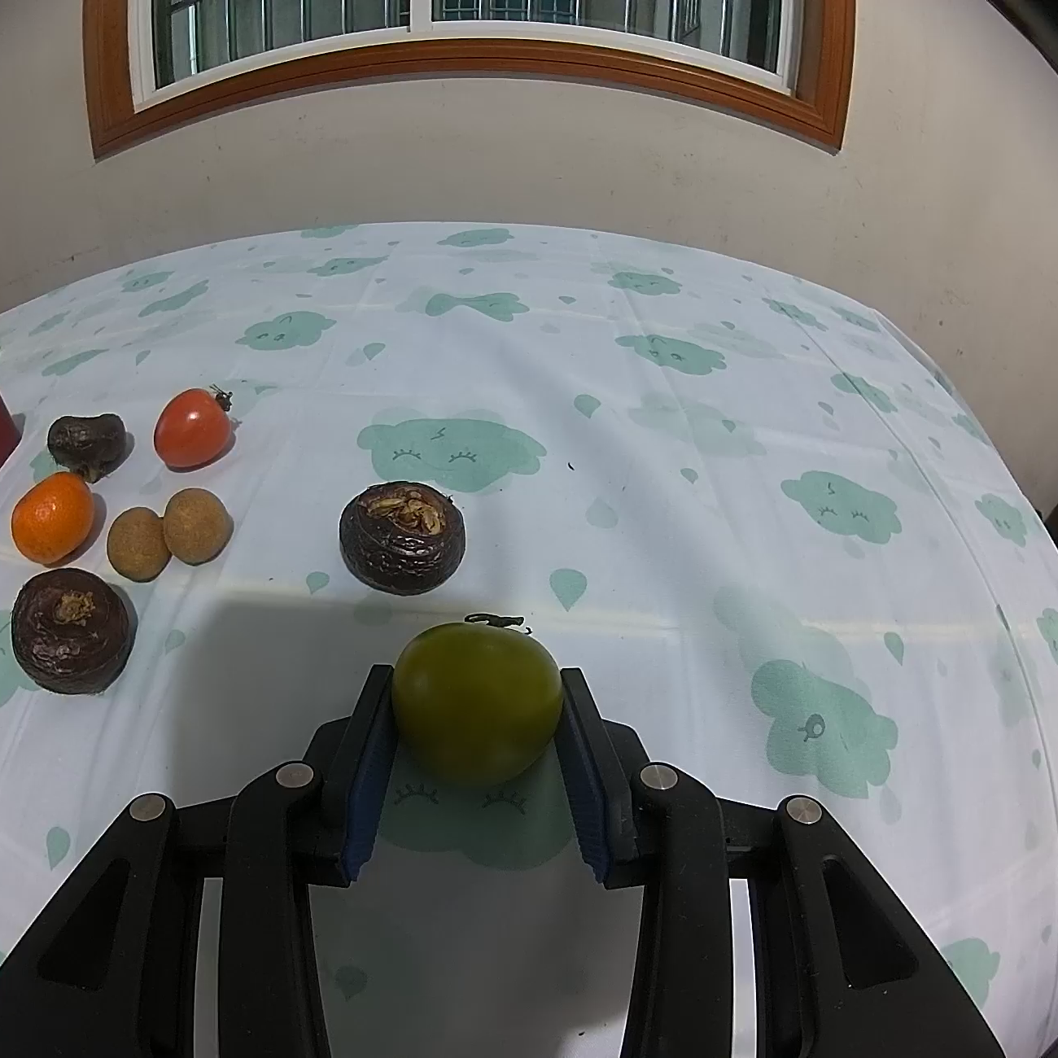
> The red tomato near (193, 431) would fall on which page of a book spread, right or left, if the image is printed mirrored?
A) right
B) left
A) right
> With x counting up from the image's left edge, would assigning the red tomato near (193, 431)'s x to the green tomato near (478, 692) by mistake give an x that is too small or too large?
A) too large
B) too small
B) too small
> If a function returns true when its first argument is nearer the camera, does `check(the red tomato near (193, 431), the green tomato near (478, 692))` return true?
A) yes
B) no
B) no
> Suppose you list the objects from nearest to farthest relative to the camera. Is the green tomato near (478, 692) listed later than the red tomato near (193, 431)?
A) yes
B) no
B) no
